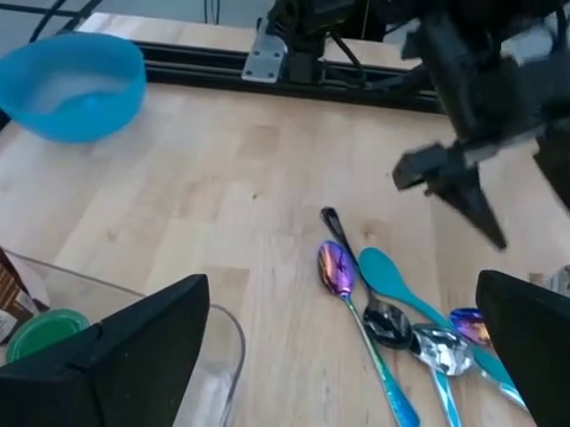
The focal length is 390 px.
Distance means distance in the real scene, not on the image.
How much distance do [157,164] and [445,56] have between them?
12.97 inches

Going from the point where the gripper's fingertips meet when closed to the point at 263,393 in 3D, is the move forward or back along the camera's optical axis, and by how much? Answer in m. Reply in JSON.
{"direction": "forward", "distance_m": 0.198}

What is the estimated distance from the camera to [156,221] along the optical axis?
0.411 m

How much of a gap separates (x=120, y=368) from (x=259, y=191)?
0.375 meters

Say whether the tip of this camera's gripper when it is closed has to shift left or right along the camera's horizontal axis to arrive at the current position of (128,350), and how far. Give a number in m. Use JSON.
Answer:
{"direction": "left", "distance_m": 0.044}

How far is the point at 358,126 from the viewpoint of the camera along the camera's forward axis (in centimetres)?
51.0

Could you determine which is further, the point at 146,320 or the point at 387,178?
the point at 387,178

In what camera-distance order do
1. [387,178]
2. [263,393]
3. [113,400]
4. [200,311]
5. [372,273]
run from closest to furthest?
1. [113,400]
2. [200,311]
3. [263,393]
4. [372,273]
5. [387,178]

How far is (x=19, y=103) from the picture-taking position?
1.529 ft

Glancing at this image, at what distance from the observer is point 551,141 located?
304mm

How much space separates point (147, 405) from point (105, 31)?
699 millimetres

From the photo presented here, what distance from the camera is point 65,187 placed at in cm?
43.8

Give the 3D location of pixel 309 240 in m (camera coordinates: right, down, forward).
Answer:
(0.026, 0.028, 0.397)

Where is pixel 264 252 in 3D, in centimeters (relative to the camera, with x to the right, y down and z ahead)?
(-2.0, 3.9, 38.9)

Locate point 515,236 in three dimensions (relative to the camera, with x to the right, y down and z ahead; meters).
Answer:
(0.251, 0.025, 0.403)

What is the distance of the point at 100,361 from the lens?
6.3 cm

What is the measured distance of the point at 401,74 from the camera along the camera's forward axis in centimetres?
55.0

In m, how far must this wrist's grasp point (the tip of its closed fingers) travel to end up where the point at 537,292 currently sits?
0.049

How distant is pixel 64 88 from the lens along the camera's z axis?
1.697 feet

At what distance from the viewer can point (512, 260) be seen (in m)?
0.384

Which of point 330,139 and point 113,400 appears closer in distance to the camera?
point 113,400

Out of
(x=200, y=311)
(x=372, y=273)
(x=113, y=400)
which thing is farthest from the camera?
(x=372, y=273)

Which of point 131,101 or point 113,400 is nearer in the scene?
point 113,400

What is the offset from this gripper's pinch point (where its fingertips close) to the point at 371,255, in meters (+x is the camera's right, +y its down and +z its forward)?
(0.069, 0.021, 0.265)

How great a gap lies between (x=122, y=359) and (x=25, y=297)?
11.50 inches

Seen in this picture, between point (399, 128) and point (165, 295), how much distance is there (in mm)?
473

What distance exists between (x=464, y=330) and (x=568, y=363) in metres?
0.286
